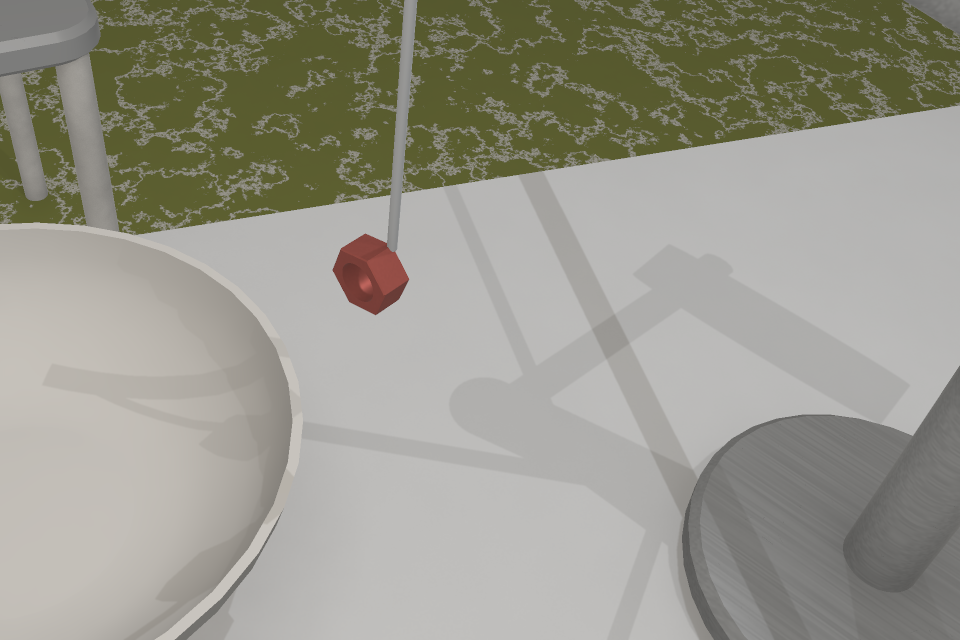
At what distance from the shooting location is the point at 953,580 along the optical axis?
1.071 feet

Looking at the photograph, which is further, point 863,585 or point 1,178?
point 1,178

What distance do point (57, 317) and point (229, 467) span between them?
86 millimetres

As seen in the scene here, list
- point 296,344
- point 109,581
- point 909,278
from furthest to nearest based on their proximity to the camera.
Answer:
point 909,278 > point 296,344 > point 109,581

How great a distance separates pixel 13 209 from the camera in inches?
52.87

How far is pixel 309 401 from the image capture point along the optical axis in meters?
0.364

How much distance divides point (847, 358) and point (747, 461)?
89 mm

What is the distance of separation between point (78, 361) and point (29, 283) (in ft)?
0.101

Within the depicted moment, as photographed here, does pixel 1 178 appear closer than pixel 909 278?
No

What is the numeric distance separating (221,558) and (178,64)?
145.7cm

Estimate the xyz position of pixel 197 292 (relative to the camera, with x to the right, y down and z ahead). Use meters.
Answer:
(-0.093, -0.009, 0.342)

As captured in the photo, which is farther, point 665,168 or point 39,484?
point 665,168

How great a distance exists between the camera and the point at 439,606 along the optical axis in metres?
0.315

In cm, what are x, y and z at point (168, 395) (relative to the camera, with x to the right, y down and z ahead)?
(-10.4, 2.5, 34.4)

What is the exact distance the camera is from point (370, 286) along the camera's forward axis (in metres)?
0.258

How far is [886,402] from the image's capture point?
397mm

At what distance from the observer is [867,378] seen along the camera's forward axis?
0.405 meters

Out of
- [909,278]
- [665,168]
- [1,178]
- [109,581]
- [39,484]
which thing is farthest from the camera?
[1,178]

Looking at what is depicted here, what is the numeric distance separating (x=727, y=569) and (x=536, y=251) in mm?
165

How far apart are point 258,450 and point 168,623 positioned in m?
0.058

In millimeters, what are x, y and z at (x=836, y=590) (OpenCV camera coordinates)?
(110, 83, 319)

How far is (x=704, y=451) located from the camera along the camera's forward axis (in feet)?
1.212

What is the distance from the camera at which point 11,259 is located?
0.345 meters
